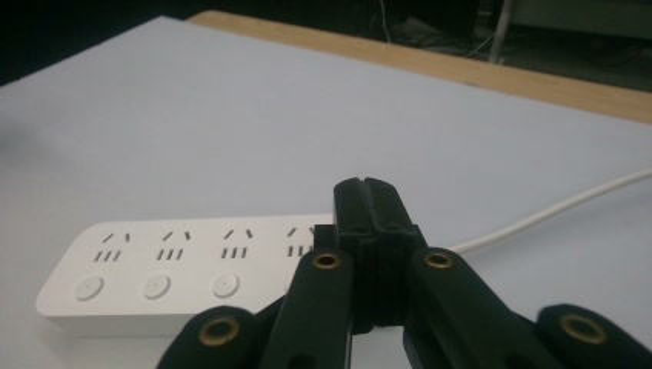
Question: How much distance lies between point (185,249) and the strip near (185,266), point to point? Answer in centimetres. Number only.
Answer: 1.3

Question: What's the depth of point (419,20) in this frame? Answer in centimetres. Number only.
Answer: 200.6

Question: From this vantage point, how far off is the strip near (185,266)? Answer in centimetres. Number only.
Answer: 20.8

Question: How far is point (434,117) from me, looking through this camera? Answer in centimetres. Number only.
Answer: 34.4

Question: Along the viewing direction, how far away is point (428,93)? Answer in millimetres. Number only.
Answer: 378

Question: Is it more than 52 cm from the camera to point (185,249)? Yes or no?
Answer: No

